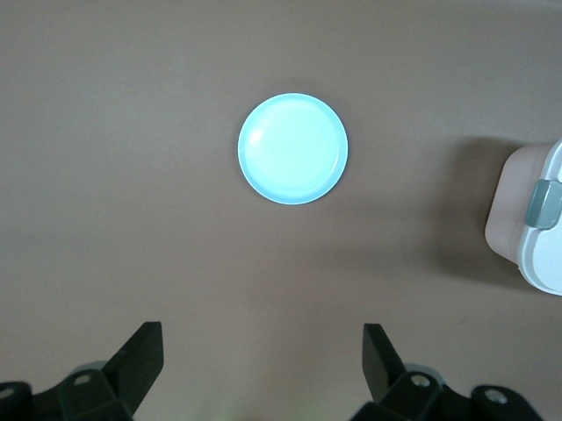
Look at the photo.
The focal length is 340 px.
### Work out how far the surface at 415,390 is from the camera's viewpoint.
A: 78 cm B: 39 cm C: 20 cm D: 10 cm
D

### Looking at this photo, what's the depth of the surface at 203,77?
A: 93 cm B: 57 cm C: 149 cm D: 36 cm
B

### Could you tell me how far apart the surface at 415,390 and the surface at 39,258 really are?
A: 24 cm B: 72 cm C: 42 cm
B

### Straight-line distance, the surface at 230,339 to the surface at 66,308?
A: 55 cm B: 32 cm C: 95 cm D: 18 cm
B

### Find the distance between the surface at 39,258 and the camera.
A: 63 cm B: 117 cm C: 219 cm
A

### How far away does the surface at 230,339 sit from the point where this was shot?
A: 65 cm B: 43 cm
A

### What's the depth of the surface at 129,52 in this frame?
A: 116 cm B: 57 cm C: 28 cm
B

